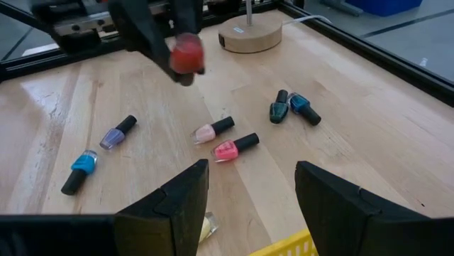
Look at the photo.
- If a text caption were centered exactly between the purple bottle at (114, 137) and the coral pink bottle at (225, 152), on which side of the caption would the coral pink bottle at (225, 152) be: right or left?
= right
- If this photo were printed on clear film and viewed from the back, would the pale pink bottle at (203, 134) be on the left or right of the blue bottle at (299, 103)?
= right
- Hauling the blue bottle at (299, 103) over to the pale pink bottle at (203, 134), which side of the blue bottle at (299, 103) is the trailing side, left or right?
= right
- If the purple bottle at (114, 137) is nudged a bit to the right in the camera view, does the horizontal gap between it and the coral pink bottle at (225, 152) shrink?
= yes
